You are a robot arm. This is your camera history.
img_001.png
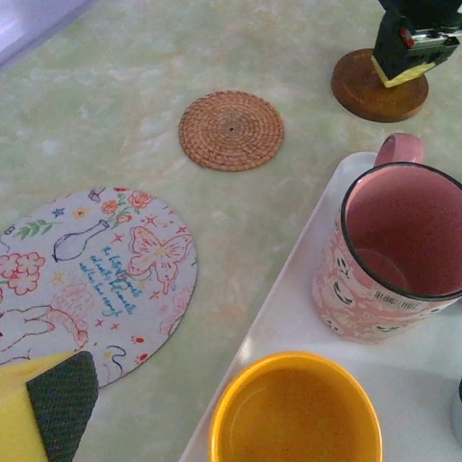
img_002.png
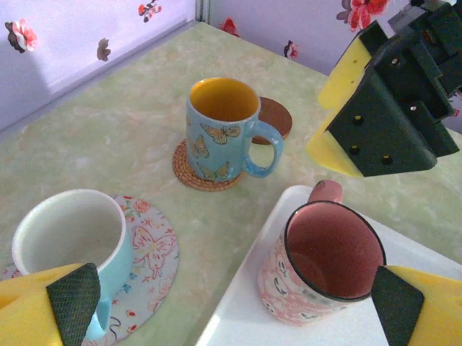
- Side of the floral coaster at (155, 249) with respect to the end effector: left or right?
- left
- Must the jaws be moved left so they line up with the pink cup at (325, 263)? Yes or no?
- no
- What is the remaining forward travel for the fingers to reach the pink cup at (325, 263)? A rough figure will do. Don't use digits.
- sixteen centimetres
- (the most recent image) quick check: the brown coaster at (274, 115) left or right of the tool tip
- right
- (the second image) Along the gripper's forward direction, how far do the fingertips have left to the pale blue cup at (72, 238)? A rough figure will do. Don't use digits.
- fifteen centimetres
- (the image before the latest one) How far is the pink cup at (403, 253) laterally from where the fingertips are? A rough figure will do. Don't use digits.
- right by ten centimetres
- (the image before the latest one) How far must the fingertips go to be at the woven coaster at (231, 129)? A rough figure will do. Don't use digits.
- thirty-three centimetres
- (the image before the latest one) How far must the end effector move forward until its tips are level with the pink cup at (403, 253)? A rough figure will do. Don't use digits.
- nineteen centimetres
